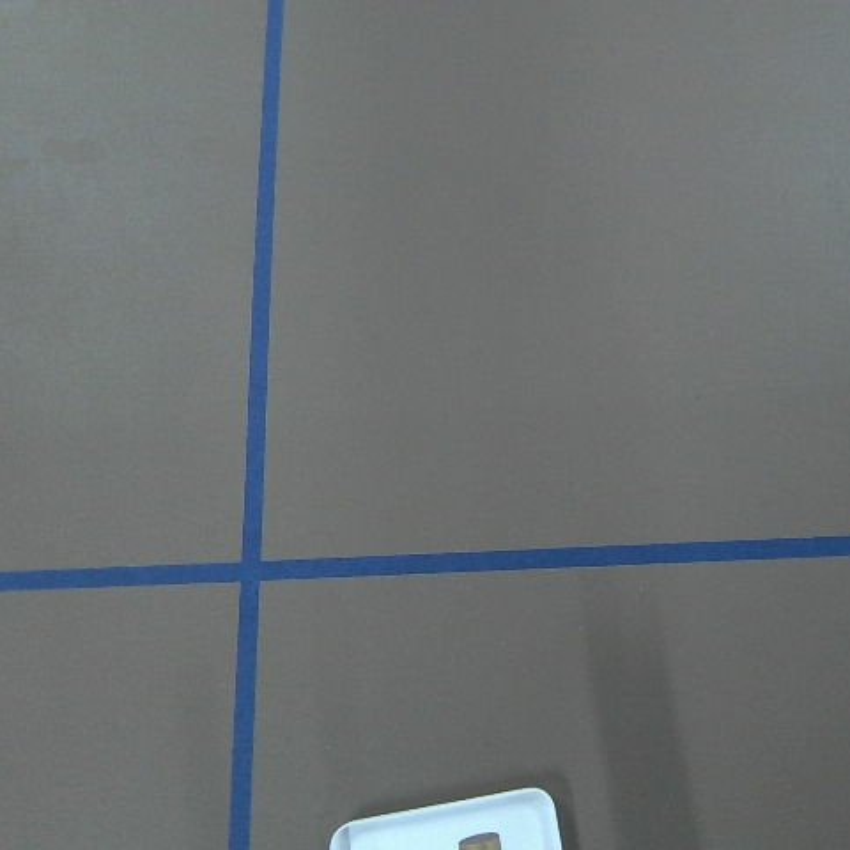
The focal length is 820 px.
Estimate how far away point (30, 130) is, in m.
0.495
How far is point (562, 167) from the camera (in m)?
0.475
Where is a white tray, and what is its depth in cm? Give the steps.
Pixel: (517, 819)
Endpoints: (363, 819), (555, 819)
Apparent size = 555 − 363 = 192 px
Physical size ≈ 9.0 cm
Distance = focal length × physical size ÷ apparent size = 820 × 9.0 ÷ 192 = 38.4 cm
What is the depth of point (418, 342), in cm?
45.0
